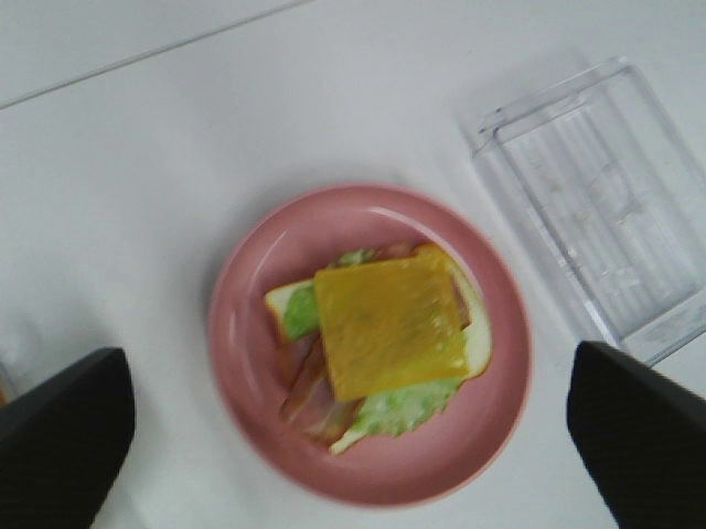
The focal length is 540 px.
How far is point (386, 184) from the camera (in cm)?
36.0
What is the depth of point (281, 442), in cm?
33.7
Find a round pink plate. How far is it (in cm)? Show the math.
Location: (413, 467)
Endpoints: (297, 199), (444, 492)
Apparent size = sqrt((444 - 297)**2 + (492 - 199)**2) = 328 px
Real size ~ 20.3 cm
Depth = focal length * real size / apparent size = 540 * 20.3 / 328 = 33.4 cm
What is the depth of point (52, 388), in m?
0.096
